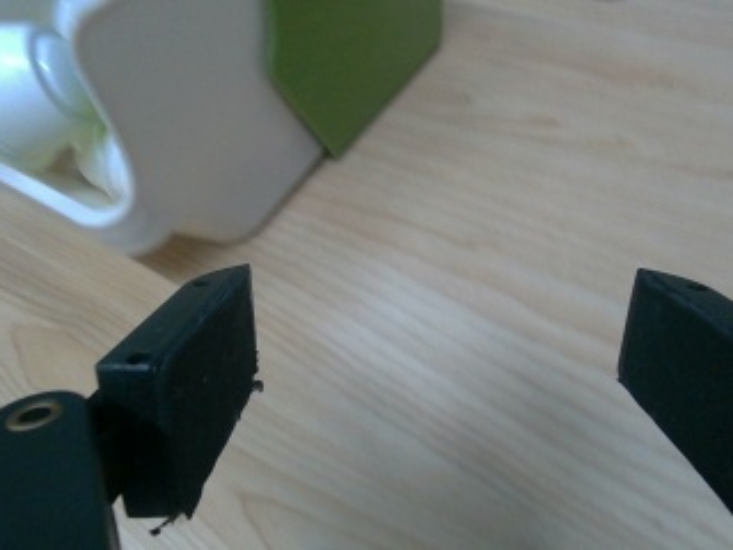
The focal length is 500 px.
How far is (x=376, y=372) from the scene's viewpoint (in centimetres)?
18.3

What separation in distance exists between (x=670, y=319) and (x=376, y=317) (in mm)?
125

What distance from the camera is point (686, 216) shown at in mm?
209

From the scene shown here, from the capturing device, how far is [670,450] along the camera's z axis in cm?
15.5

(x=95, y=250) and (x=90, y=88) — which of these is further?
(x=95, y=250)

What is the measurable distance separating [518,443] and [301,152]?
0.504ft

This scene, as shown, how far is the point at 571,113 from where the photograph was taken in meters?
0.257

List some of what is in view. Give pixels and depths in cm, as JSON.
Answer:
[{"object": "white box", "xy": [191, 127], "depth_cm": 16.9}, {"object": "green lid", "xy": [349, 58], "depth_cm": 22.9}]

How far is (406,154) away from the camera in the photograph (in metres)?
0.251

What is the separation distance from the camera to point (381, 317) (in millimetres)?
197

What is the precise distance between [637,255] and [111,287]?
0.224 meters

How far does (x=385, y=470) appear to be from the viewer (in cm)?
16.3

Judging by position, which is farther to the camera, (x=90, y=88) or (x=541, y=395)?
(x=541, y=395)

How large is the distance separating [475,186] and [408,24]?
100mm

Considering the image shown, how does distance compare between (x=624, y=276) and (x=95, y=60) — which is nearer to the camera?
(x=95, y=60)

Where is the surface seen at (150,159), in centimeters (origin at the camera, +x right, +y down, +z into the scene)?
(-6.8, -3.6, 15.9)

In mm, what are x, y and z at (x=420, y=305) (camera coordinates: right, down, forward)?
(22, 12, 198)

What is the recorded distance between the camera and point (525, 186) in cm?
23.0
